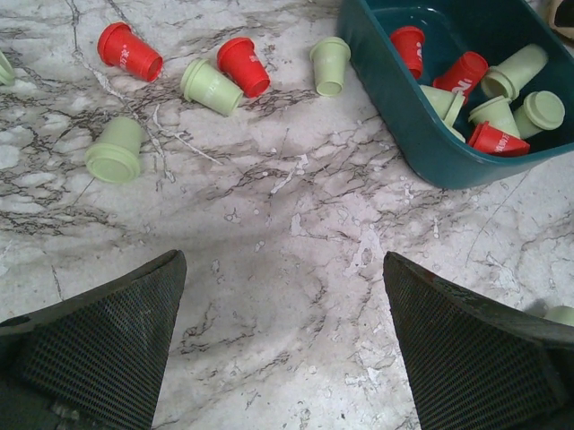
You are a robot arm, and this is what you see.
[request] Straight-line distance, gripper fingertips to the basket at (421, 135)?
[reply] Approximately 6.9 in
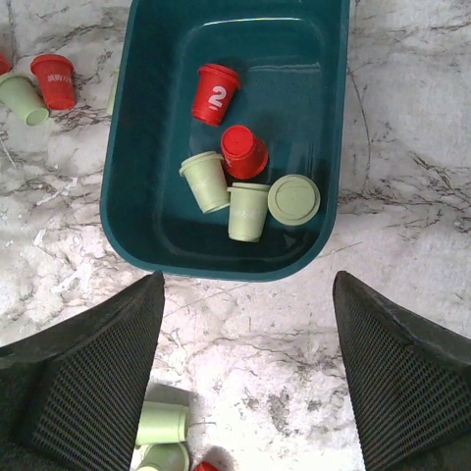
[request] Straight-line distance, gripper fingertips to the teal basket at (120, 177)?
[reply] Approximately 6.9 in
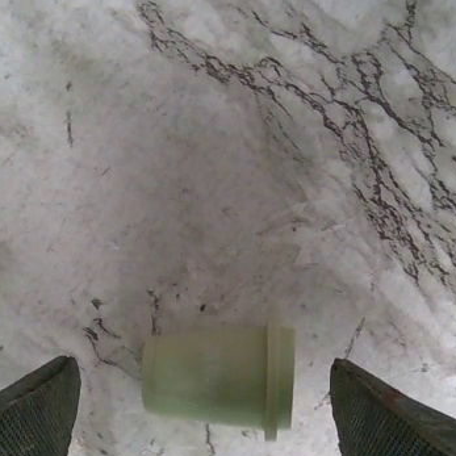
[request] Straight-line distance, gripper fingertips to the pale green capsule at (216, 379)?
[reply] Approximately 0.5 in
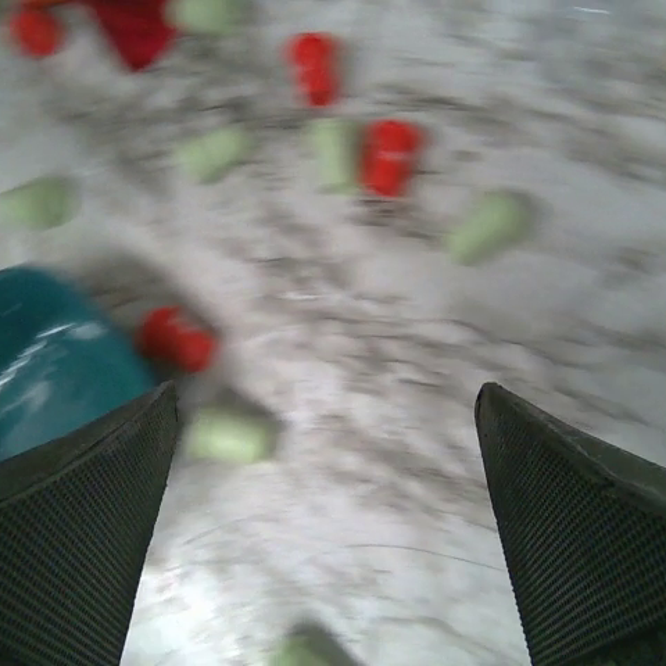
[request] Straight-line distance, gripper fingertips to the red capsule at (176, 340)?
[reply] Approximately 8.3 in
